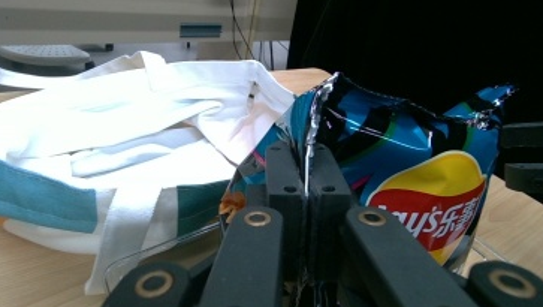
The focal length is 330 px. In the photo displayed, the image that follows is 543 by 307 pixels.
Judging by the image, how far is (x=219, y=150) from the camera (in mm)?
399

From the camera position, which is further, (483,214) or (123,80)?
(483,214)

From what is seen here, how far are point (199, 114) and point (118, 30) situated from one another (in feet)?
3.861

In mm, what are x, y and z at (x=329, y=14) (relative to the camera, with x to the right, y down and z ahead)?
(258, -620, 1442)

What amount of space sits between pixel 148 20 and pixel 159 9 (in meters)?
0.063

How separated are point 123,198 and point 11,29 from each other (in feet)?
4.515

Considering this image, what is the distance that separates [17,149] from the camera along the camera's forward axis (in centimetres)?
28.4

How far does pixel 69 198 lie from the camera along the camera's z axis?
0.181 m

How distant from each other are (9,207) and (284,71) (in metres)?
0.584

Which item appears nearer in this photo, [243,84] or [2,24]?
[243,84]

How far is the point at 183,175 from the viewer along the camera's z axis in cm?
35.8

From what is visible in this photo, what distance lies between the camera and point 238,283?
5.4 cm

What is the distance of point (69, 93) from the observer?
33.9cm

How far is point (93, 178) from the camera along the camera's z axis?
0.327 m

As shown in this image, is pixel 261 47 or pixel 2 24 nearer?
pixel 2 24

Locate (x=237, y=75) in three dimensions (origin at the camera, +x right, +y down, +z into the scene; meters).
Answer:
(-0.042, -0.094, 0.391)

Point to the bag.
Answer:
(422, 177)

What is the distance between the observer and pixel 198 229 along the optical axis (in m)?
0.226
